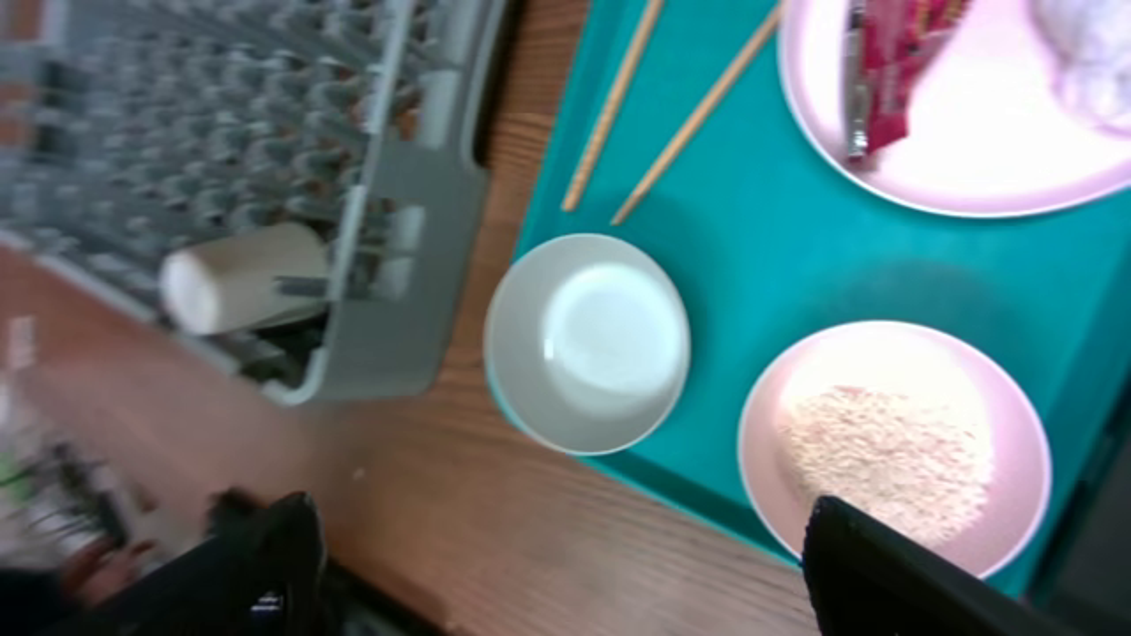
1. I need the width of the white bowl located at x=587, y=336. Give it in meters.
0.118 meters
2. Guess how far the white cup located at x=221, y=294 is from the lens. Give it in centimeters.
35.6 centimeters
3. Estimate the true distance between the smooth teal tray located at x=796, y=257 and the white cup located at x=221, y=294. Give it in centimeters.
34.3 centimeters
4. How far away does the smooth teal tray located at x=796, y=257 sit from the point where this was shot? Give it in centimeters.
30.9 centimeters
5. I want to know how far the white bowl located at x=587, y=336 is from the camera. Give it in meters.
0.357 meters
